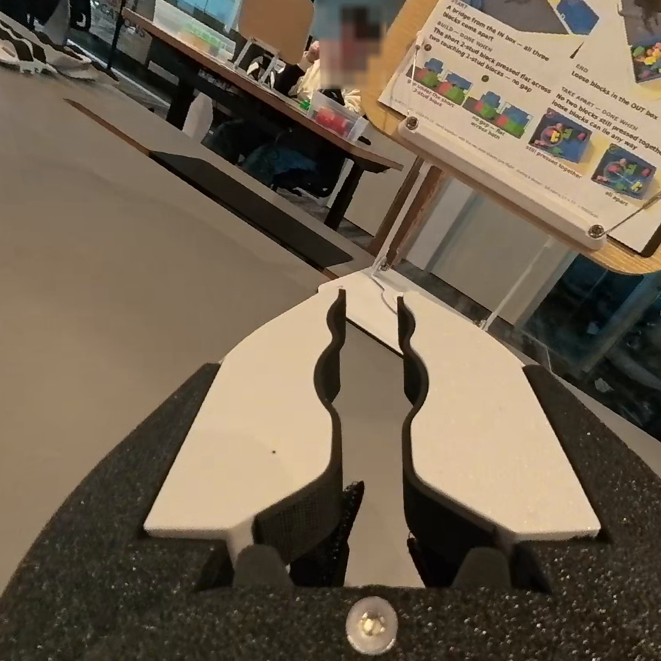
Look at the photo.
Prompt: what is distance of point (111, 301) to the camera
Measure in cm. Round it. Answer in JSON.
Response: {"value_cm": 26}

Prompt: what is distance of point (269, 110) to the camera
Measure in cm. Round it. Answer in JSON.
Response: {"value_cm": 190}

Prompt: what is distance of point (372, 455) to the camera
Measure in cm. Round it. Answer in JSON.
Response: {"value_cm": 24}

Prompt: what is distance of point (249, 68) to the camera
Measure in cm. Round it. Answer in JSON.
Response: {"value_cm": 213}

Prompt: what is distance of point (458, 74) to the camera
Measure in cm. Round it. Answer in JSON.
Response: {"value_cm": 39}

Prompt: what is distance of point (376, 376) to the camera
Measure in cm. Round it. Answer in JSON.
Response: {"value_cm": 32}

